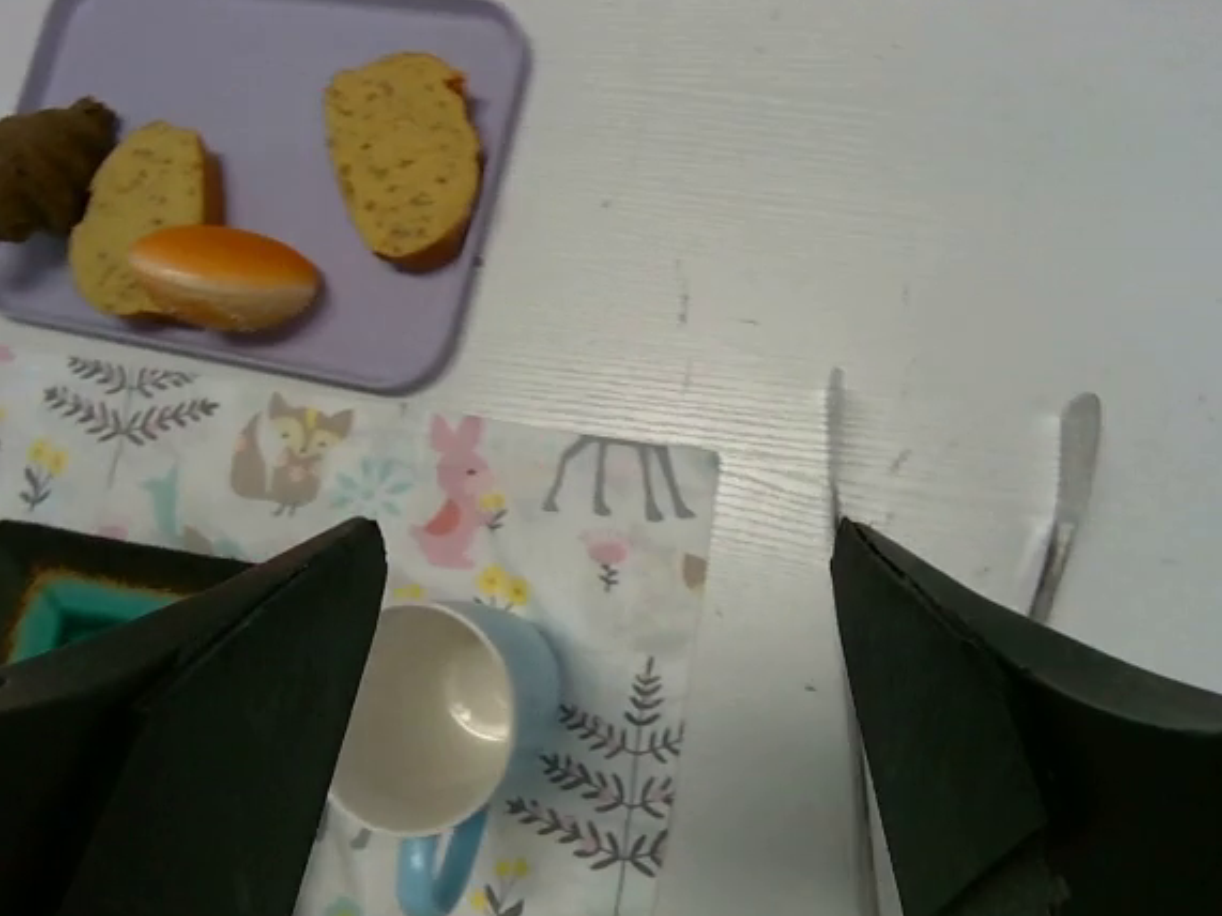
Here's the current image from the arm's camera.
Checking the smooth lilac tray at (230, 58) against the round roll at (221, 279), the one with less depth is the round roll.
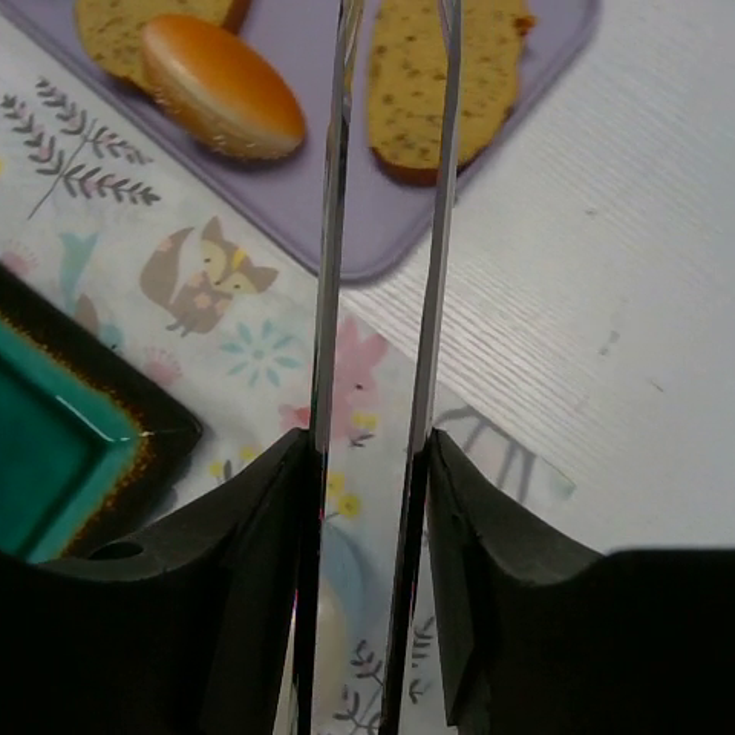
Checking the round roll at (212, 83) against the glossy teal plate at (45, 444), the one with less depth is the round roll.
